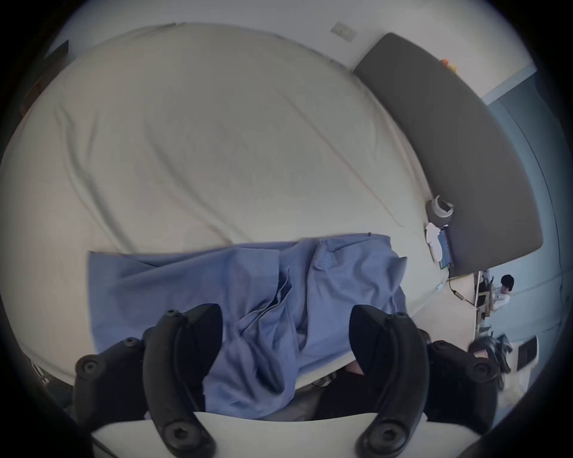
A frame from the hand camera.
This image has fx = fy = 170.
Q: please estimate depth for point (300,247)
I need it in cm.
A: 21.8
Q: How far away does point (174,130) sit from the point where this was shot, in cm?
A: 18.1
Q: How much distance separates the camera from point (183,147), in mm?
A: 183
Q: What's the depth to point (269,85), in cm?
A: 31.8
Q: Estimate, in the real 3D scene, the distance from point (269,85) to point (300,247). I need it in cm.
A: 39.8
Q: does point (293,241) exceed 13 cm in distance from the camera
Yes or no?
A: yes
